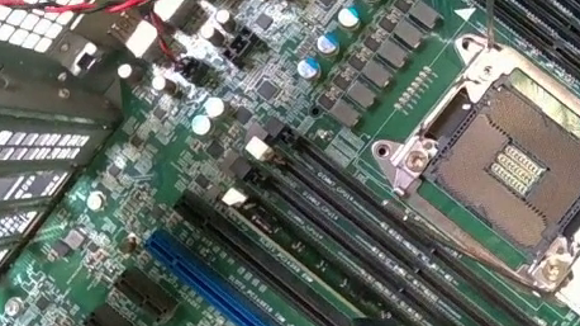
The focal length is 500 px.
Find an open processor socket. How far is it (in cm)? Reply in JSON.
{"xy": [523, 168], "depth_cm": 20.5}
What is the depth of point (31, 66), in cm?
17.4
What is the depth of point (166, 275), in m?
0.212
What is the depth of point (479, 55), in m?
0.201
